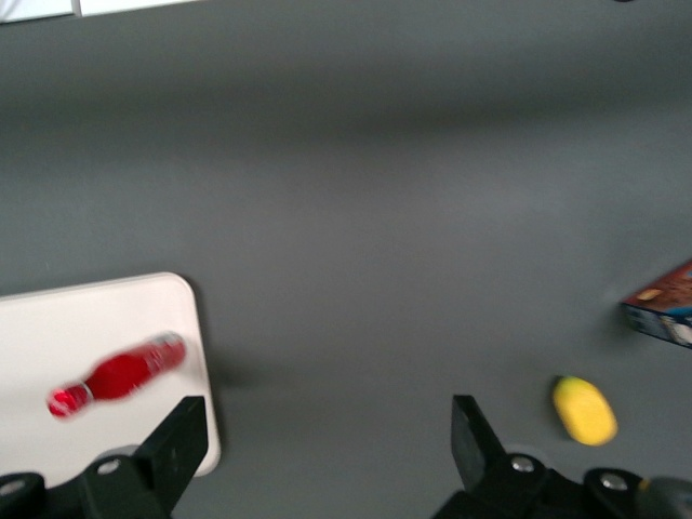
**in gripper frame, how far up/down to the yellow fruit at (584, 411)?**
16.4cm down

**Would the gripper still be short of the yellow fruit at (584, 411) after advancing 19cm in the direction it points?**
yep

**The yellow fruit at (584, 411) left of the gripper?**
nope

